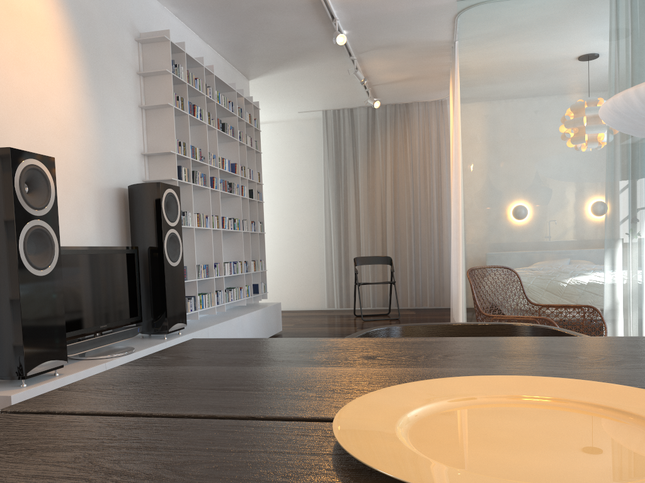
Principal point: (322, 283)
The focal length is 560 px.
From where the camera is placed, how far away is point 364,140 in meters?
7.55

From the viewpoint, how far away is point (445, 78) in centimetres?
639

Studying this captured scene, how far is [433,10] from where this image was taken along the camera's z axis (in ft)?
14.9

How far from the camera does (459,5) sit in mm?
4384

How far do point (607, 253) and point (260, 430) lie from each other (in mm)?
4367

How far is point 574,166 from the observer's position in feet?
14.1

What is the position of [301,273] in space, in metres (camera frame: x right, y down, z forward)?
(-0.31, -0.15, 8.18)

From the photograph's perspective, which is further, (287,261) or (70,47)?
(287,261)

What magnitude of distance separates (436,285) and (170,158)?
4475 millimetres

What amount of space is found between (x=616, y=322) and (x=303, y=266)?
468 centimetres

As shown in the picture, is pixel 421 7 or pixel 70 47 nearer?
pixel 70 47

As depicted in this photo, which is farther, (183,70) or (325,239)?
(325,239)

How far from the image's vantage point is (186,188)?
419 centimetres

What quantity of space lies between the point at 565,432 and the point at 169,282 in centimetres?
331

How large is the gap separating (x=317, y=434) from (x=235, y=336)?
4161 mm

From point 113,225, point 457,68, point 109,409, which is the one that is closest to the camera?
point 109,409

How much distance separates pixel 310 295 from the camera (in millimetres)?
8176

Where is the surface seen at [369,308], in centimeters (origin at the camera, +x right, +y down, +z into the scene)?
(67, 36, 801)

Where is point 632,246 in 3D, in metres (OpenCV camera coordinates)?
(2.36, -0.28, 4.23)

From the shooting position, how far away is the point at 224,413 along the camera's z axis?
616 mm

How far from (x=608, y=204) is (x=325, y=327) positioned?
3.12 m

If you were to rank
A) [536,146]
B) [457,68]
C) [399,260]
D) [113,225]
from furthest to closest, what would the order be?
[399,260] > [457,68] > [536,146] > [113,225]

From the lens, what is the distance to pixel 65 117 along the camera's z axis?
3.12 metres
